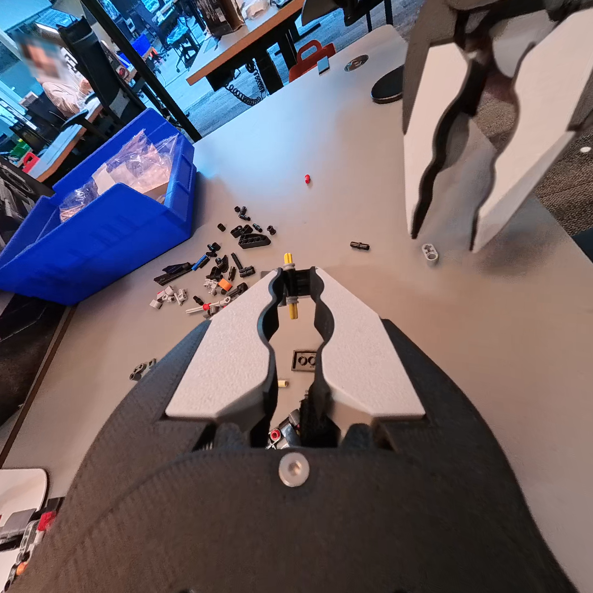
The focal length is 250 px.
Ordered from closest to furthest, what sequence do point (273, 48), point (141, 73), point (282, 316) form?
1. point (282, 316)
2. point (141, 73)
3. point (273, 48)

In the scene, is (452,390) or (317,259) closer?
(452,390)

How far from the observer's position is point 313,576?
3.7 centimetres

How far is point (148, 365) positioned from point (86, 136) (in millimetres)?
2425

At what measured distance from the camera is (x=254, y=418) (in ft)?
0.24

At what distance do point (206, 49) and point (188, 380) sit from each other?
6.478 feet

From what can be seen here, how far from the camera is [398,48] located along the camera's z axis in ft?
1.10

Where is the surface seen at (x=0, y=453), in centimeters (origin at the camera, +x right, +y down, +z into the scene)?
(-37.1, 19.7, 31.1)

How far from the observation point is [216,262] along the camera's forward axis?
0.940ft

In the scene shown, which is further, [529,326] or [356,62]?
[356,62]

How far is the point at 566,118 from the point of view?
106 millimetres

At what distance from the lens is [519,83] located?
11.4 centimetres

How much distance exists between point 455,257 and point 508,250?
29mm

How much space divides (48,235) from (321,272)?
1.160 ft

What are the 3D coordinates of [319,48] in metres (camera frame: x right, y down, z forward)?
(0.153, -1.652, 1.654)

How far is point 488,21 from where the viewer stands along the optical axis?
0.12 metres

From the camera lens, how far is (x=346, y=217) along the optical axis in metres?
0.24
